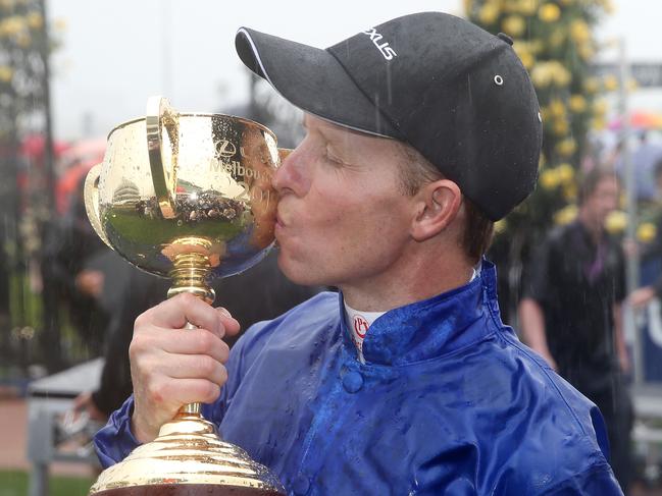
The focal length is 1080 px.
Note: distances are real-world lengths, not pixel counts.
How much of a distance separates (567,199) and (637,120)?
3466 millimetres

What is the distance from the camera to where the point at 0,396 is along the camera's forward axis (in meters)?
10.3

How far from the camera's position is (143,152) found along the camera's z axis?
5.22 feet

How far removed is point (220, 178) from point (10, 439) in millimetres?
7258

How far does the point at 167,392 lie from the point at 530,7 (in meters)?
5.88

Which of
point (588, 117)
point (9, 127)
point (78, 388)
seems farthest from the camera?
point (9, 127)

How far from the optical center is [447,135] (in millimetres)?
1597

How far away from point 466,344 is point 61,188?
29.9ft

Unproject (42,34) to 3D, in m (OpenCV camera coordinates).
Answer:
(-2.43, -1.80, 9.13)

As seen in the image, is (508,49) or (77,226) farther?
(77,226)

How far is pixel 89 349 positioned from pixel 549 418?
8734mm

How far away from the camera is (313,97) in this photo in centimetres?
160

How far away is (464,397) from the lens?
1.52 m

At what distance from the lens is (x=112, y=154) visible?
1.64m

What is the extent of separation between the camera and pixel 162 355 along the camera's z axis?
1540mm

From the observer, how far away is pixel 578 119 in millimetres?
7191

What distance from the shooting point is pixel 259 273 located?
3557mm

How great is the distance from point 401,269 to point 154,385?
1.39 ft

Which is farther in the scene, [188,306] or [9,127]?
[9,127]

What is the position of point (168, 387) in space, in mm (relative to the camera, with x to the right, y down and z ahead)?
(-228, 197, 1524)

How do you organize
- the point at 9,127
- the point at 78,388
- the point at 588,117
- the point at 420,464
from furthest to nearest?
the point at 9,127 > the point at 588,117 > the point at 78,388 > the point at 420,464

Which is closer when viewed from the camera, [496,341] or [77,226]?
[496,341]

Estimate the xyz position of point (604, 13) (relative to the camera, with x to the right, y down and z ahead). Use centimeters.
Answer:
(178, -153, 708)
